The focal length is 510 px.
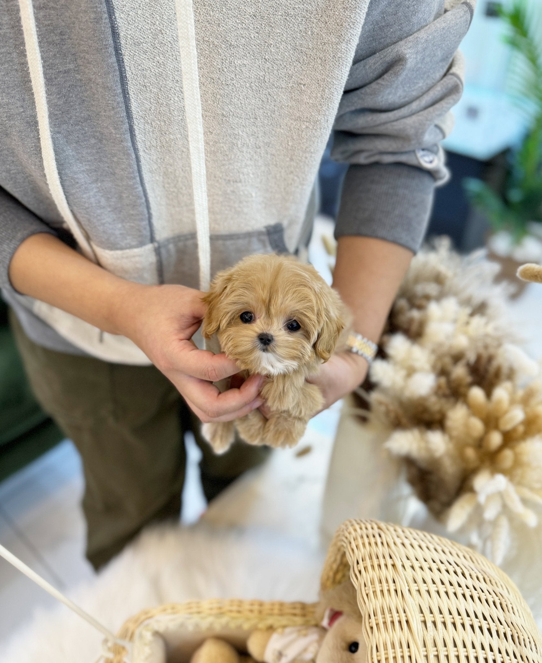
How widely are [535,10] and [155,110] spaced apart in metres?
1.72

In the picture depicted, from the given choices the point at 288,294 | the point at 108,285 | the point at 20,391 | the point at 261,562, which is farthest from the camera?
the point at 20,391

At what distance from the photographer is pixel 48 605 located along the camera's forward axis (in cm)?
102

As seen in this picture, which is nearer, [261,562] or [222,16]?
[222,16]

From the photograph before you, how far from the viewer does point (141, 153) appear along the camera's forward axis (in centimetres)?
56

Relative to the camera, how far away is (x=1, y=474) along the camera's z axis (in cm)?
131

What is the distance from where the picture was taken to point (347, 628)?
22.2 inches

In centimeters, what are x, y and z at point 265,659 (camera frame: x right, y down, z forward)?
(-1, 41, 65)

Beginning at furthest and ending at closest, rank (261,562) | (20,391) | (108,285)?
1. (20,391)
2. (261,562)
3. (108,285)

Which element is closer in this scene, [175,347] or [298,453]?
[175,347]

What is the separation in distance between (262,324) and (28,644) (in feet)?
2.21

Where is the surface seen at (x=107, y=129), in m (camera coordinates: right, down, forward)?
(-0.17, -0.21, 0.54)

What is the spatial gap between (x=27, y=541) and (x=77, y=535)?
127 mm

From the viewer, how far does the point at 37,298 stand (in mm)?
652

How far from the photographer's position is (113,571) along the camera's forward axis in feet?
2.93

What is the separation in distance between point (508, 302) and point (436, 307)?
29cm

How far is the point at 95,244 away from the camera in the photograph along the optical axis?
24.8 inches

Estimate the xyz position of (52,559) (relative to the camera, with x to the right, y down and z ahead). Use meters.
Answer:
(-0.55, 0.58, 1.29)

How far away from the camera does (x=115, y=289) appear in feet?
1.88

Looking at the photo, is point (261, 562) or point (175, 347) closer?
point (175, 347)

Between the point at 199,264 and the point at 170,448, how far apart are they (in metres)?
0.50

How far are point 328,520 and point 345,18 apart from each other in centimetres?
85

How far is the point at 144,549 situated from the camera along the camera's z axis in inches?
36.7
